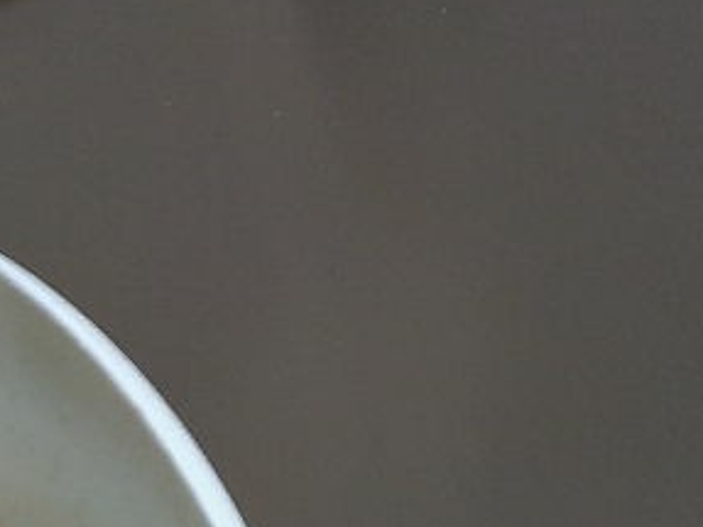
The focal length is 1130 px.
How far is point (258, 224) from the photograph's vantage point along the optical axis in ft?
1.236

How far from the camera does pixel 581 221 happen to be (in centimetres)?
34.2

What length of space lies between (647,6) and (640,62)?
1.6cm

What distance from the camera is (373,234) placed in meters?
0.363

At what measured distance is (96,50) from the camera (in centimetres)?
39.6

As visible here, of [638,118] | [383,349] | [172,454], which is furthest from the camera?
[383,349]

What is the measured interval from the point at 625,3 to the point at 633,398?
4.49 inches

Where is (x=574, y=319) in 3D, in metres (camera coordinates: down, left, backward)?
(0.017, -0.065, -0.343)

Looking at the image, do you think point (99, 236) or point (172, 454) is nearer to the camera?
point (172, 454)

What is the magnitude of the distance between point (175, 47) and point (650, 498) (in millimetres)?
209

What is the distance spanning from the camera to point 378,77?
361mm

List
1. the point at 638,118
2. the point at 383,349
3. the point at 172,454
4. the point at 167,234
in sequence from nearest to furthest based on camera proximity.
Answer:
the point at 172,454
the point at 638,118
the point at 383,349
the point at 167,234

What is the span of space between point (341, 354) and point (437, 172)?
66mm

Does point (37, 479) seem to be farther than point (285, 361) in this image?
No

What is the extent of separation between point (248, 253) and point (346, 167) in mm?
44

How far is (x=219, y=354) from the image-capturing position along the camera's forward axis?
1.256ft

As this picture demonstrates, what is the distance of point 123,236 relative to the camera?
15.50 inches

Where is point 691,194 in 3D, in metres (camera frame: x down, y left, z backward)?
(-0.019, -0.096, -0.332)

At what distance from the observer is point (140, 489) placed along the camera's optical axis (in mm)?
160

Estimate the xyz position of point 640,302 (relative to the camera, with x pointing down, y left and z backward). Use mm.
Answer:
(11, -83, -337)

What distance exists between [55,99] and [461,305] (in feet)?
0.543

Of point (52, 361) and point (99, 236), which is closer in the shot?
point (52, 361)

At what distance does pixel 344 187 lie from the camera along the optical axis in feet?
1.201
